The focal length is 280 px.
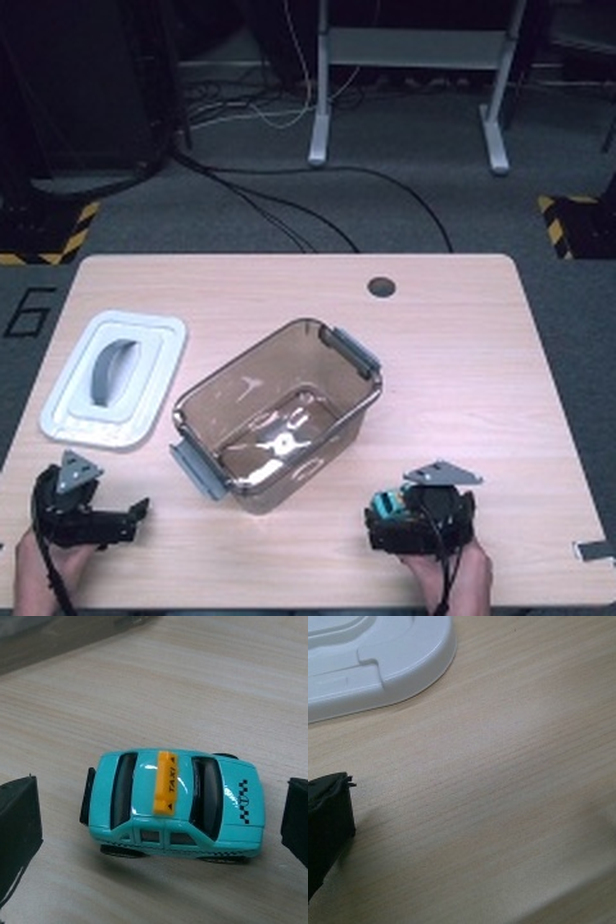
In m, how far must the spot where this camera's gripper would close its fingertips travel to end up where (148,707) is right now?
0.048

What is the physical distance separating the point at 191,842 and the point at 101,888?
45 millimetres

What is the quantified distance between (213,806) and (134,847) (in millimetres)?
30

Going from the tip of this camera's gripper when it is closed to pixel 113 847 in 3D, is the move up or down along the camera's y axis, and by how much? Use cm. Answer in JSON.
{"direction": "down", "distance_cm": 2.2}

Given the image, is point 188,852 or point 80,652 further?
point 80,652

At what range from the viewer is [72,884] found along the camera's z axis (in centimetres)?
11.0

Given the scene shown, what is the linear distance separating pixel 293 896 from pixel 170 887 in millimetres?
45

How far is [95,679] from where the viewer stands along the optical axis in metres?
0.152

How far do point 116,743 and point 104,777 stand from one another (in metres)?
0.038

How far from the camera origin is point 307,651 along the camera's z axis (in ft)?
0.492

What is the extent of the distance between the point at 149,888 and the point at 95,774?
1.92 inches

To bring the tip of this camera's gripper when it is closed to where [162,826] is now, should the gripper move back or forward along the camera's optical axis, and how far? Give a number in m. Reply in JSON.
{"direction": "back", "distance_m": 0.028}

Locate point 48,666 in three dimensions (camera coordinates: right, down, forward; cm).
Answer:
(-6.2, -6.0, 15.8)

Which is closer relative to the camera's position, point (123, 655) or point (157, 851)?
point (157, 851)

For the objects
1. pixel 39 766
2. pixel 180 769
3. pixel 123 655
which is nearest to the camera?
pixel 180 769

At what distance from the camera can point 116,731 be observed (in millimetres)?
138

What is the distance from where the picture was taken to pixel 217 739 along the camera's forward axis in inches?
5.21

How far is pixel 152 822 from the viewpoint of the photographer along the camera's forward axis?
0.085 m

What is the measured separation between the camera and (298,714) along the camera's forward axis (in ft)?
0.444

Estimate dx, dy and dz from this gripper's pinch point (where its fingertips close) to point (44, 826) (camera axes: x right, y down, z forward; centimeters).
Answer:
(-5.0, 1.9, 0.8)

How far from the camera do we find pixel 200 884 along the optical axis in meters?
0.108

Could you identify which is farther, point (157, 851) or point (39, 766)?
point (39, 766)

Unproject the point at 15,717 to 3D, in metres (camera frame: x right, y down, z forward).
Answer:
(-0.074, -0.028, 0.145)

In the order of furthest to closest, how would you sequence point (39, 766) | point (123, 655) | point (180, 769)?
point (123, 655) → point (39, 766) → point (180, 769)

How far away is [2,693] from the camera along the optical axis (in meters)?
0.152

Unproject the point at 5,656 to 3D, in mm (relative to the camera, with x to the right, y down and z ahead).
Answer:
(-90, -69, 163)

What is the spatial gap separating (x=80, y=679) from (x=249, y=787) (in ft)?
0.352
